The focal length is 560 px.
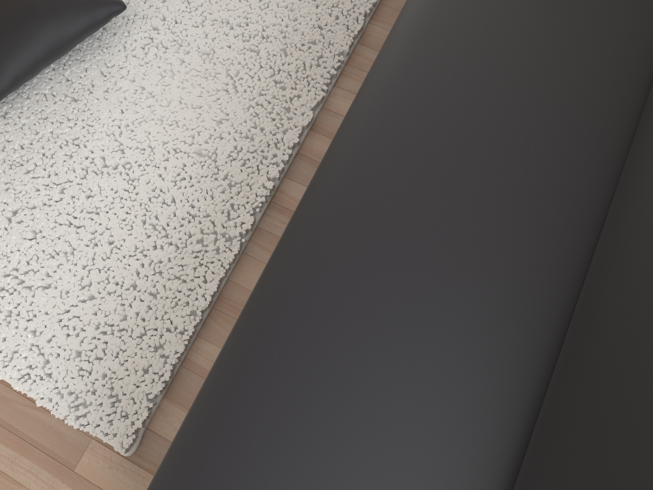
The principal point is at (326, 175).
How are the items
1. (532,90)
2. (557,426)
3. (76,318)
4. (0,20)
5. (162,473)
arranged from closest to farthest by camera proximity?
(557,426)
(162,473)
(532,90)
(76,318)
(0,20)

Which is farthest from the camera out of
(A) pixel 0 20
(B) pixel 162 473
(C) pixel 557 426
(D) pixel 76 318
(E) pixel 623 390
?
(A) pixel 0 20

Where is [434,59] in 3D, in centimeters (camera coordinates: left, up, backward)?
(-24, 26, -125)

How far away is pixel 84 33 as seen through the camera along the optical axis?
1760mm

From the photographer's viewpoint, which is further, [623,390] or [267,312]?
[267,312]

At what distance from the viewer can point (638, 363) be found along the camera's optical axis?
85 cm

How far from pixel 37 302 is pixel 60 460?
1.36 feet

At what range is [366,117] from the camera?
1.21 metres

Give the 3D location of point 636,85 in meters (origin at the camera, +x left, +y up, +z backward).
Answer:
(-0.66, 0.19, -1.20)

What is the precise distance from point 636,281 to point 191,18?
151 centimetres

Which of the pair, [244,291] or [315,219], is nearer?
[315,219]

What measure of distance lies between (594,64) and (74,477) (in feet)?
5.24

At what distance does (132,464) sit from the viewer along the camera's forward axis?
1.43 m

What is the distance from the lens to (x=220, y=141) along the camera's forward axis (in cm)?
170

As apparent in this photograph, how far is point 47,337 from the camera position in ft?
4.98

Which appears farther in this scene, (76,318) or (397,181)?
(76,318)

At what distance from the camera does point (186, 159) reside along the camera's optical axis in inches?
66.3

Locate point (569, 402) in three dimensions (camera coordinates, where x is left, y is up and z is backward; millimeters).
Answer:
(-399, -372, -922)

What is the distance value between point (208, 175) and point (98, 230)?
13.8 inches

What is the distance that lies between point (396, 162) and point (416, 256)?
20 centimetres

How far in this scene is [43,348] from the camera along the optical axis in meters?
1.52

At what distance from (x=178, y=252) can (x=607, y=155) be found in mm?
1110

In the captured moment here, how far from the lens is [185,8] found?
6.16 ft
